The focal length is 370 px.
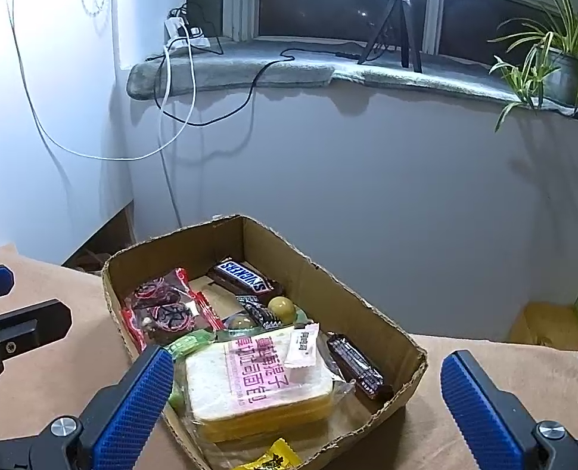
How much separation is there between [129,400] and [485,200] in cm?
69.9

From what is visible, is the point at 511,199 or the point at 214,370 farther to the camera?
the point at 511,199

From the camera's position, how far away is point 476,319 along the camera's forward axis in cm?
77.5

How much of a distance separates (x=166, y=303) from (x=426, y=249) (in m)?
0.56

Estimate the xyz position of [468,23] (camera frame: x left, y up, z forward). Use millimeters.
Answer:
(-645, 785, 1067)

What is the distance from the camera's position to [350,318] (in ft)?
0.98

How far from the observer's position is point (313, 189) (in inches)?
28.06

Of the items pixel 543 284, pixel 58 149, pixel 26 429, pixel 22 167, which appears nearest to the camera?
pixel 26 429

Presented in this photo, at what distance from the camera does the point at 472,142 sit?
0.58 metres

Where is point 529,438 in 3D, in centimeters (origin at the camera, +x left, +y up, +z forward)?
(-5.7, -4.8, 6.3)

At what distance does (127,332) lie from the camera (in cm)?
28.3

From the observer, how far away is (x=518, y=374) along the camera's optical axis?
28.0cm

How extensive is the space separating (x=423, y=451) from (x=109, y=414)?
244 mm

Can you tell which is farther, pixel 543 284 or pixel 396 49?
pixel 396 49

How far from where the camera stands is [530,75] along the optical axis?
1.475ft

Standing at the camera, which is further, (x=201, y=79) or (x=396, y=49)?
(x=396, y=49)

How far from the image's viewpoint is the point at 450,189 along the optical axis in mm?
641

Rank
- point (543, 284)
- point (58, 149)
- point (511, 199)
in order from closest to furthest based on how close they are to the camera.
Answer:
point (58, 149) → point (511, 199) → point (543, 284)

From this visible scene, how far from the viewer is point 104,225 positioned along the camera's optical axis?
29.36 inches

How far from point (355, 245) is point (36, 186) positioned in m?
0.63

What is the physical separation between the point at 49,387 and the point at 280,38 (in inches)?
54.43

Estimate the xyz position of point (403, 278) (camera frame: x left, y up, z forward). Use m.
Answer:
(-0.245, -0.092, 0.762)

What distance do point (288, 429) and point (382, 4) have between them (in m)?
1.38
